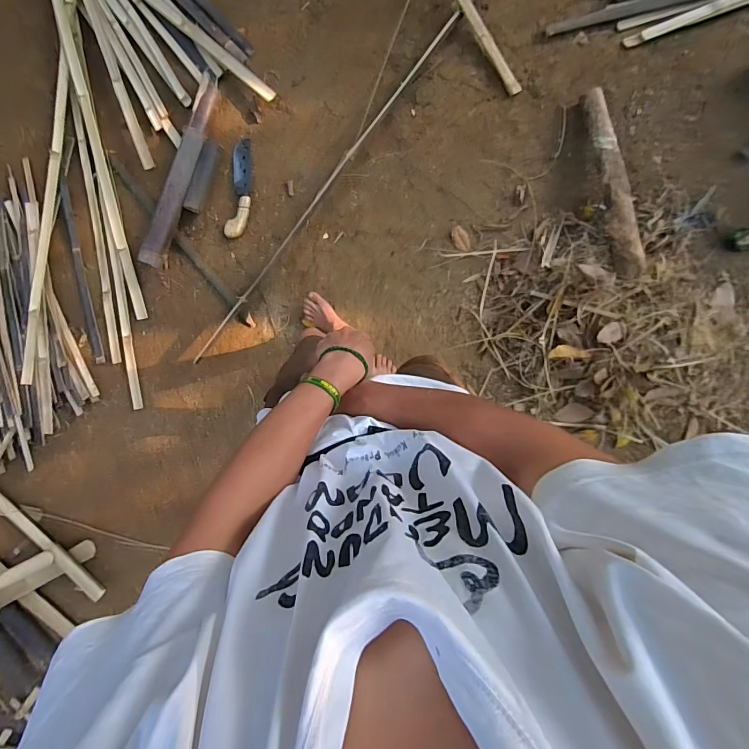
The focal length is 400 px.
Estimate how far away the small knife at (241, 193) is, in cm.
148.4
